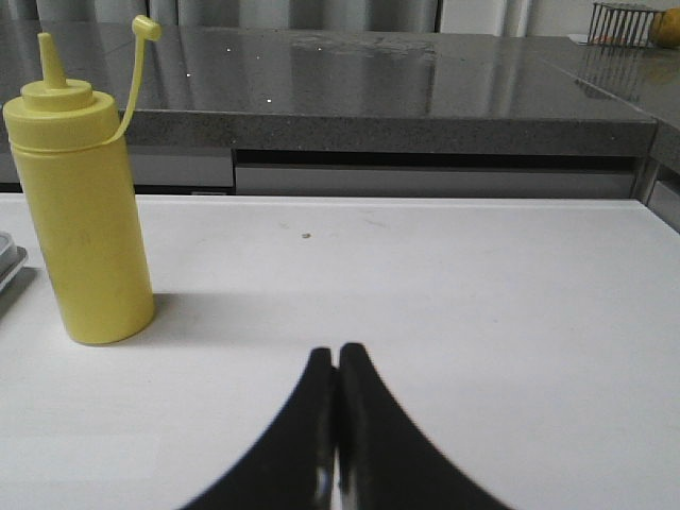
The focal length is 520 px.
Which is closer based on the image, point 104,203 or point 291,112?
point 104,203

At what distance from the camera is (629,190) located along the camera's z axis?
0.613 metres

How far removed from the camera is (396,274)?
46.0 cm

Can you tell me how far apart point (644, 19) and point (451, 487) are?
45.47 inches

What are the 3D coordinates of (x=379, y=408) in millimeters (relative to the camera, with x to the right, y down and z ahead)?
(7, 27, 86)

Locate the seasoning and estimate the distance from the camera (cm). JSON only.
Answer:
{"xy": [86, 207], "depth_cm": 31.8}

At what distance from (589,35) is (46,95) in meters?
1.045

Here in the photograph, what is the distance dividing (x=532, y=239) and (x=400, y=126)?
17.7cm

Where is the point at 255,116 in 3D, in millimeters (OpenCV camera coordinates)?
(-84, -130, 540)

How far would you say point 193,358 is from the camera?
1.181ft

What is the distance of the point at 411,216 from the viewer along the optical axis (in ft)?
1.835

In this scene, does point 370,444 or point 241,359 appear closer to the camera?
point 370,444

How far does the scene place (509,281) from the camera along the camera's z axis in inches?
17.97

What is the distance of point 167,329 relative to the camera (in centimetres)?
38.6

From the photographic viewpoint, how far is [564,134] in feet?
1.828

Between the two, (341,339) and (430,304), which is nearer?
(341,339)

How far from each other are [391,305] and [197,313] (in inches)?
6.02

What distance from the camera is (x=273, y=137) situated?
0.552 metres
